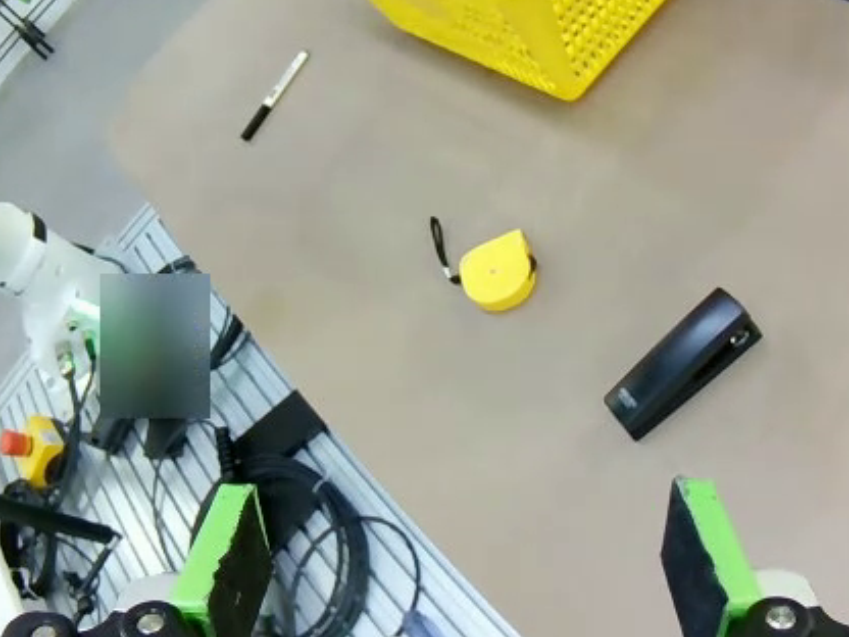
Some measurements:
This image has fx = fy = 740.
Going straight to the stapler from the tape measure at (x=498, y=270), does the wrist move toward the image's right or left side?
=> Right
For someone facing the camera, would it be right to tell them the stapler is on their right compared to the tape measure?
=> No
